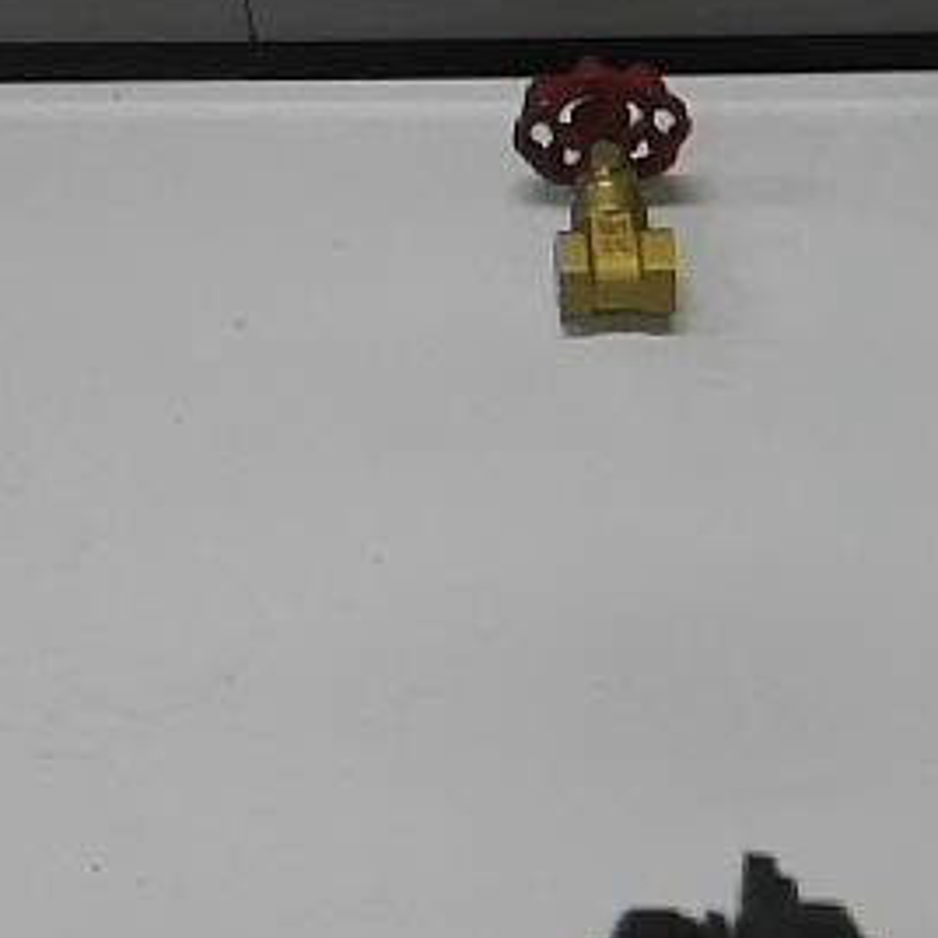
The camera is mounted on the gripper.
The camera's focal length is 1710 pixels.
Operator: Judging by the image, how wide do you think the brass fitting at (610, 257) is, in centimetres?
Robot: Approx. 2.8 cm
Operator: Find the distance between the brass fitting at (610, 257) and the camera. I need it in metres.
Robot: Approx. 0.481 m
